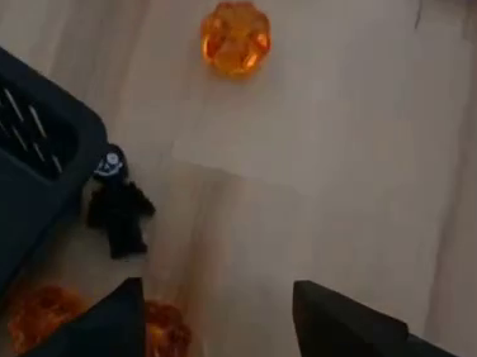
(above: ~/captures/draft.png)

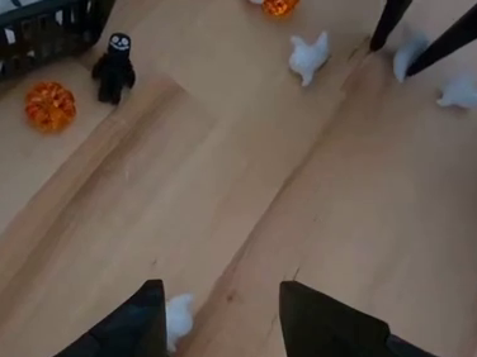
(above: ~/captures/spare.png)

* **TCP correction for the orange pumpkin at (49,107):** 7.8 cm left and 4.5 cm up
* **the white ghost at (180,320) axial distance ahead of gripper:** 5.9 cm
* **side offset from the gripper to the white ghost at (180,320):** 1.6 cm left
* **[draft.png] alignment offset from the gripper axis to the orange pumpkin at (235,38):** 0.4 cm right and 6.9 cm up
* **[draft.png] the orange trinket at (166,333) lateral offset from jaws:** 1.8 cm left
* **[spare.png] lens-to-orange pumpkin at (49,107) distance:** 19.1 cm
